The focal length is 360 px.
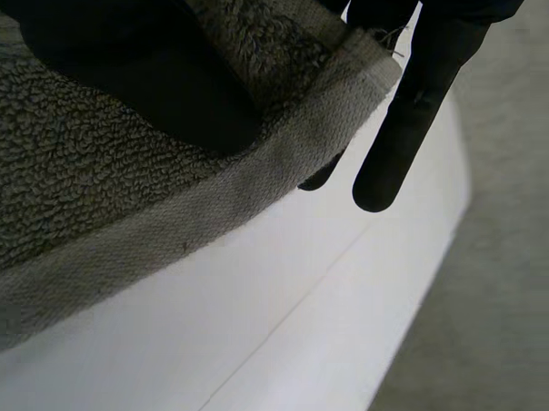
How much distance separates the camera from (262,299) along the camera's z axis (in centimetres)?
22.3

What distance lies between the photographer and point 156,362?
17.1cm

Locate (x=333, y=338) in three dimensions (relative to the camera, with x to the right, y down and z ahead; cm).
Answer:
(4.5, 10.4, 28.1)

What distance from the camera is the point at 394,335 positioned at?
360 millimetres

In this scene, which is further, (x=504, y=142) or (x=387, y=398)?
(x=387, y=398)

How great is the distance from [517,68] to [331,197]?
447 millimetres

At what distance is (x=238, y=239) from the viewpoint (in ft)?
0.69

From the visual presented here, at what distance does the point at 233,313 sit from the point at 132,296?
2.51 inches

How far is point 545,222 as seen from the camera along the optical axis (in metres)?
0.60

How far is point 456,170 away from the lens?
57.9cm

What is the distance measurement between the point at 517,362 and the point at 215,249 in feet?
2.62

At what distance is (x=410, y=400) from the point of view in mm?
960

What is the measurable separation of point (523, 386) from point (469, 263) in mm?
292

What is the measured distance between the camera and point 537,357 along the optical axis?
2.297 feet

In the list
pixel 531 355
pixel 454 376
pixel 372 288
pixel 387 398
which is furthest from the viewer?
pixel 387 398

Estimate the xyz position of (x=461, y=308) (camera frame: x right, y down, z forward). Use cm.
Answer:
(38.9, 21.4, 75.5)

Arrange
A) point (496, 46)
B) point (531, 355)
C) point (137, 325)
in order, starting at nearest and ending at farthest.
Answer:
1. point (137, 325)
2. point (496, 46)
3. point (531, 355)

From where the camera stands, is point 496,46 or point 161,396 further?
point 496,46

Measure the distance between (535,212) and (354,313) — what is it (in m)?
0.48

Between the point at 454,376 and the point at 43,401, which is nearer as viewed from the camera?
the point at 43,401

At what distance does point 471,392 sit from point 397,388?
0.20 meters

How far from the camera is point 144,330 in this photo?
16.6 centimetres

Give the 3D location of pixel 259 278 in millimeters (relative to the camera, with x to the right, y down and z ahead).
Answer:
(-9, 45, 222)
